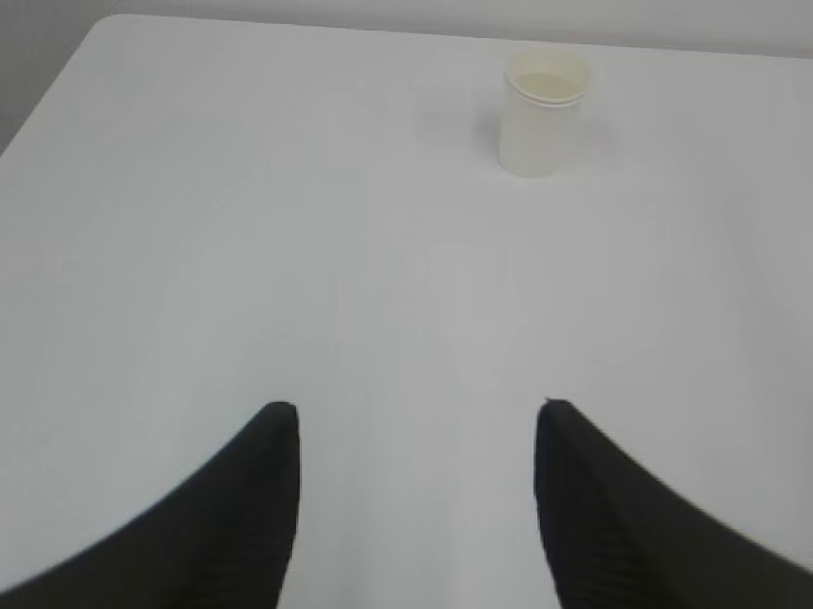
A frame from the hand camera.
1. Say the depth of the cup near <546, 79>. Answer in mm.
About 516 mm
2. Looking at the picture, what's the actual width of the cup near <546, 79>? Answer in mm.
About 57 mm
